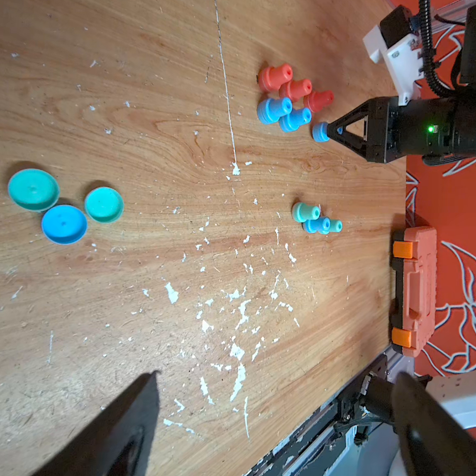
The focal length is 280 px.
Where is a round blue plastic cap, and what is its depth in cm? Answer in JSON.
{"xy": [62, 219], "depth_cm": 20.1}
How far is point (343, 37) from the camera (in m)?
0.471
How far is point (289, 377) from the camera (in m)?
0.395
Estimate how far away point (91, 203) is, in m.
0.213
